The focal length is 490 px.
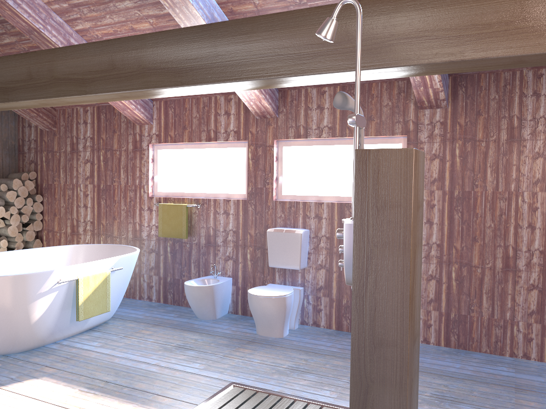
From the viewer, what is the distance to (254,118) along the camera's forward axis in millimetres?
4751

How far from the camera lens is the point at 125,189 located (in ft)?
18.2

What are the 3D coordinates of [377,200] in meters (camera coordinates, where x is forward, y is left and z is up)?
(2.10, -0.45, 0.02)

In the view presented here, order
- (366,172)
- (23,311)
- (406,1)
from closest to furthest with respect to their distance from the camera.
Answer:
(366,172) < (406,1) < (23,311)

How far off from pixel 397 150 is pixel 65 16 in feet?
11.4

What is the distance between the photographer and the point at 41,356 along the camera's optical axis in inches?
144

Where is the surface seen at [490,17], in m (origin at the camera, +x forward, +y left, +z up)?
(2.49, -1.11, 0.96)

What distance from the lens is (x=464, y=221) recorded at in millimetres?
3897

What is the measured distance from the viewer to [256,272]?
15.7ft

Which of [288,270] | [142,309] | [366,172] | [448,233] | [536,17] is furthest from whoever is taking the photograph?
[142,309]

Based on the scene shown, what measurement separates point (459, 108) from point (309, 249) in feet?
5.80

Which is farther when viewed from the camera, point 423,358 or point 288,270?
point 288,270

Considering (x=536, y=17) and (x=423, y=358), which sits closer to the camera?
(x=536, y=17)

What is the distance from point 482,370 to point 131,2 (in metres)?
3.86

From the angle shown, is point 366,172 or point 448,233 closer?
point 366,172

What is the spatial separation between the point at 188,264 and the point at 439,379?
281cm

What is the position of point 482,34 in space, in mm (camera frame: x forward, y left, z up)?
(2506, -1077, 875)

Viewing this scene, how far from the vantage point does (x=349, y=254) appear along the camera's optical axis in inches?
88.2

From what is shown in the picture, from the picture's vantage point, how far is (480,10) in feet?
8.22

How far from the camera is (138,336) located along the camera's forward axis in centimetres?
417

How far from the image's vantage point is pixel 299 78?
3.02 metres

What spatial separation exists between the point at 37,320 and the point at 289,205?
2312 mm

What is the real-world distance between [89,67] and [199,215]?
6.22 feet
